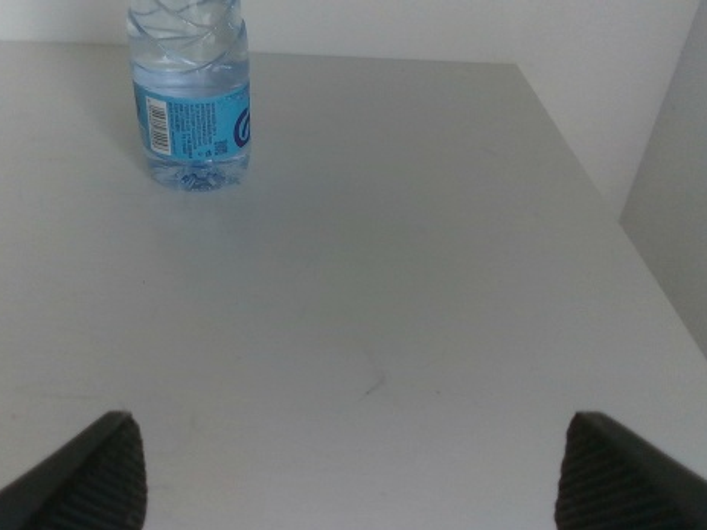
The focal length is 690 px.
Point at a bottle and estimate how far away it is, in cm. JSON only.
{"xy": [186, 32], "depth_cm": 36.6}
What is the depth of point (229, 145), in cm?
41.0
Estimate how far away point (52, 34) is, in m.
0.58
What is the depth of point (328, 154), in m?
0.47
